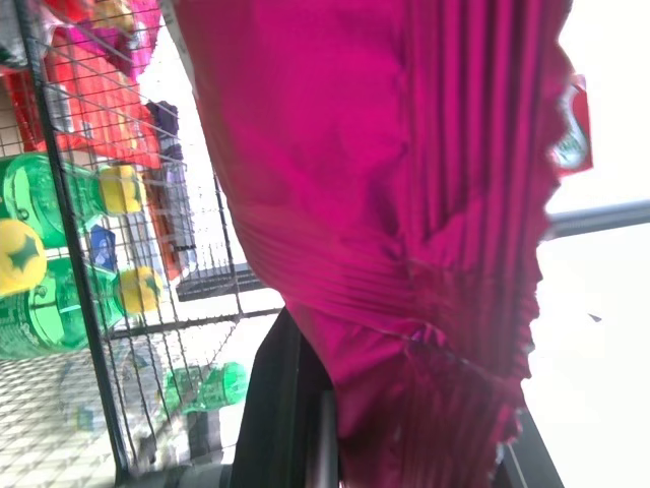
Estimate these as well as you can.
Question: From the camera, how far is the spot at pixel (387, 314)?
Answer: 70 millimeters.

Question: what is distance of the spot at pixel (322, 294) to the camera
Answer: 70 millimeters.

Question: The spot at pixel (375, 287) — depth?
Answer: 68 millimeters.

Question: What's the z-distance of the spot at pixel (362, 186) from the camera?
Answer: 67 millimeters.

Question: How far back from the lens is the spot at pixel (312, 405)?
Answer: 68 millimeters.

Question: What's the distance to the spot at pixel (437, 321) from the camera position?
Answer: 67 millimeters.

